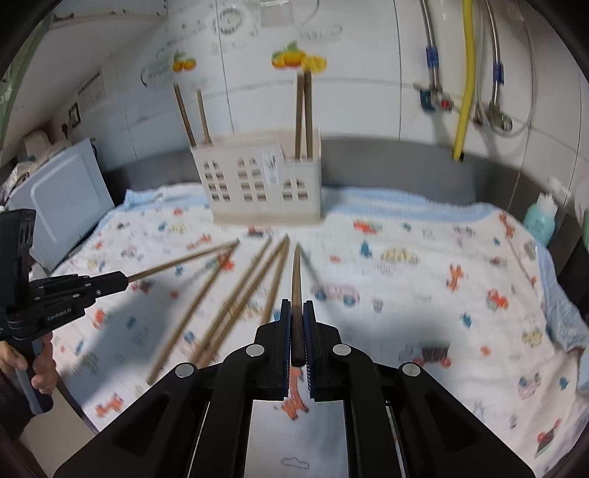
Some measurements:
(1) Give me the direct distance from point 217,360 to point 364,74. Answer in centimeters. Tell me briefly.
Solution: Looks like 47.3 cm.
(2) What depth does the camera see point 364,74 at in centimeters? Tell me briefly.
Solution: Roughly 29.3 cm from the viewpoint.
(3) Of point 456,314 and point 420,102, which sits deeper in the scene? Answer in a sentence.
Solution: Point 420,102 is the farther one.
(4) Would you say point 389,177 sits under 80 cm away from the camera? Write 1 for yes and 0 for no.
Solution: 1
